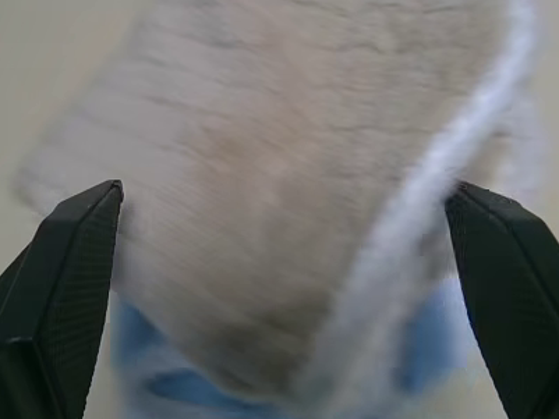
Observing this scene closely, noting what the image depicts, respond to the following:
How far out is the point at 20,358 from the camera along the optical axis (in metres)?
0.078

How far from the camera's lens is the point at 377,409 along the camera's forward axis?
193 mm

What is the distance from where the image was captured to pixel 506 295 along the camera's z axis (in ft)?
0.334

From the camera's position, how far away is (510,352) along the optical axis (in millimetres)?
100

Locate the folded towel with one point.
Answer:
(285, 96)

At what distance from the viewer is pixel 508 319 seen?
101 mm

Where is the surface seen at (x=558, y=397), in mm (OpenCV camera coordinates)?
(42, 28, 87)

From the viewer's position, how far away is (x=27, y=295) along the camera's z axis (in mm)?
84

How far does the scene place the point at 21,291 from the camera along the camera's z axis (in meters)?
0.085

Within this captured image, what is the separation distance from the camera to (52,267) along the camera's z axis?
9.0 cm
